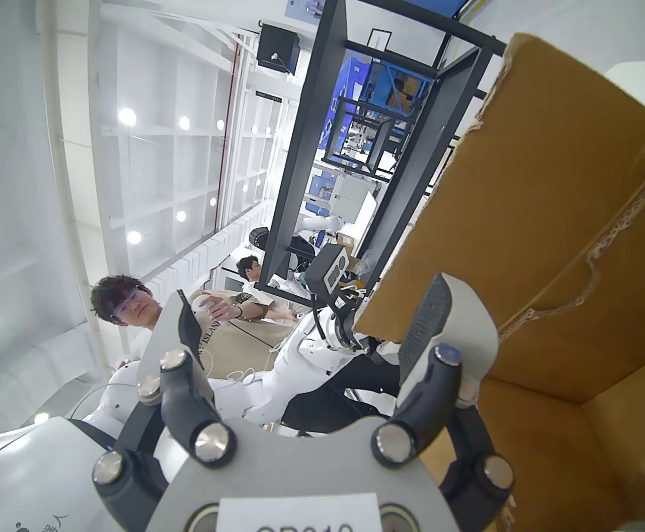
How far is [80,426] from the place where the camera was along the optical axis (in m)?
0.335

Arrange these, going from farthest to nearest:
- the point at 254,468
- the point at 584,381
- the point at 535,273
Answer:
1. the point at 584,381
2. the point at 535,273
3. the point at 254,468

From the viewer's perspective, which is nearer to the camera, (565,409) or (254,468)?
(254,468)

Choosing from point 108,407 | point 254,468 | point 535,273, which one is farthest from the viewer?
point 108,407

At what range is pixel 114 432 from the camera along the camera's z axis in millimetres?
365

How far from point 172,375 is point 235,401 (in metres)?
0.565

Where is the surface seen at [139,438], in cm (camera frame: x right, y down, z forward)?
(-5.2, 4.9, 6.6)

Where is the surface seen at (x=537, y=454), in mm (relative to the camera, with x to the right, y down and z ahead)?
(177, 155, 186)

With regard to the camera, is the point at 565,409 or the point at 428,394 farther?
the point at 565,409

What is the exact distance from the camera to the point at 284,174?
2.101 feet

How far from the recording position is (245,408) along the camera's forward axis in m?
0.550

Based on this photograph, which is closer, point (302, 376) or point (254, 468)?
point (254, 468)

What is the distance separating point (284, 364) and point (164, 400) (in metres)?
0.441

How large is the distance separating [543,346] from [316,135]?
78.8 centimetres

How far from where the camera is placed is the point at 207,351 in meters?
0.815

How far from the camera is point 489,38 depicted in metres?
0.455

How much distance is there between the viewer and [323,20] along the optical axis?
19.20 inches

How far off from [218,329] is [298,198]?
0.563 m

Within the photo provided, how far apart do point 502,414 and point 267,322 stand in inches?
34.60

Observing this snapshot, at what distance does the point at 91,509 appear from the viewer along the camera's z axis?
255mm

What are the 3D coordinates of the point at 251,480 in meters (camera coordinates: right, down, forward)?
(-0.015, 0.047, 0.052)

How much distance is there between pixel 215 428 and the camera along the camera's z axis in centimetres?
5.6
